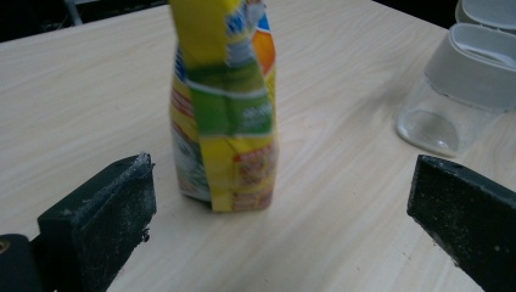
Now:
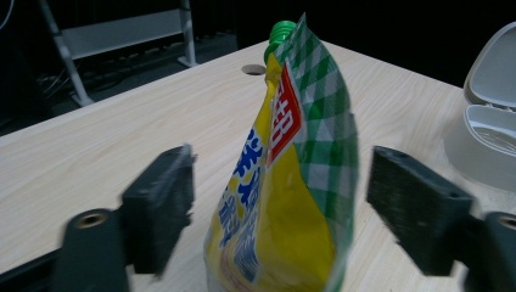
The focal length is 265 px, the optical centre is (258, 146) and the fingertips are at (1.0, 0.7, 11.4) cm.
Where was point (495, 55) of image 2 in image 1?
out of view
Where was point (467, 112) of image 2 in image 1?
[454, 32]
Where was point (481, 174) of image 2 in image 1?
[464, 90]
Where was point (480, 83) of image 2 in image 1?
[472, 3]
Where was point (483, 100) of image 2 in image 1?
[475, 21]
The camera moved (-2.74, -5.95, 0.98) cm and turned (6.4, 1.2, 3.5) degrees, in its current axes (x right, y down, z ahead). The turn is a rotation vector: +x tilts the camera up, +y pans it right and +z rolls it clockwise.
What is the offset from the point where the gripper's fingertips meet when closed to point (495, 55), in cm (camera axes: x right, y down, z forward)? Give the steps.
Match in image 1: out of view, so can't triangulate
Estimated depth ~ 24.5 cm
Right of the camera ~ 22.2 cm
Down from the camera ~ -8.5 cm
Offset = (right, down, depth) - fingertips = (22.2, -8.5, 24.5) - (1.0, 0.7, 11.4) = (21.2, -9.2, 13.1) cm
Between the fingers? no
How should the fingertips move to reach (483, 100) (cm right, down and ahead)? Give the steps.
Match in image 1: (475, 21)
Lens distortion: small
Corrected for the turn = (475, 21) rotated by (-6.4, -1.2, -3.5) degrees = (450, 45)
Parallax in y = 45 - 100 = -55 px
Pixels from centre = 45 - 146 = -101 px
Depth = (focal length * move down - pixels from centre * move ahead) / parallax = (265 * (-5.95) - (-101) * 0.98) / (-55) = (-1576.75 - (-98.98)) / (-55) = -1477.77 / (-55) = 26.9 cm
Right of the camera ~ 23.2 cm
Down from the camera ~ -4.7 cm
Offset = (right, down, depth) - fingertips = (23.2, -4.7, 26.9) - (1.0, 0.7, 11.4) = (22.2, -5.4, 15.5) cm
Between the fingers? no
